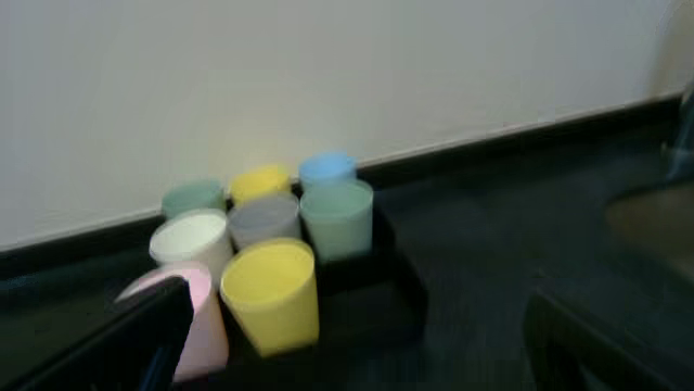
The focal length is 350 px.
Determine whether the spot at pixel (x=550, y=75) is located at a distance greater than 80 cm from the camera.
no
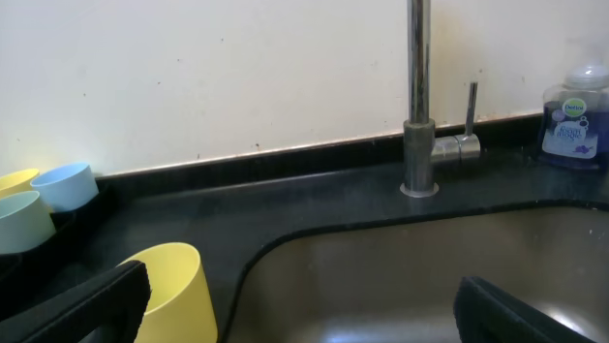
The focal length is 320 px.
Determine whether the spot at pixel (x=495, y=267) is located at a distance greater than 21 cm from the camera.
yes
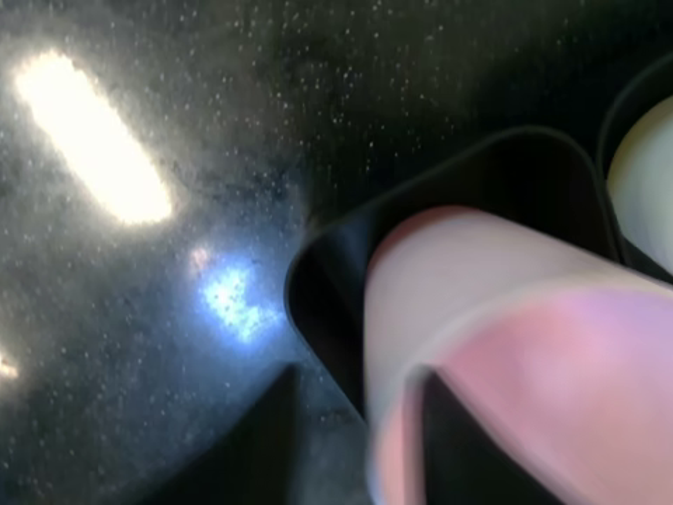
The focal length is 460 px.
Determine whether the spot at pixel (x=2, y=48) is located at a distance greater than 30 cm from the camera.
no
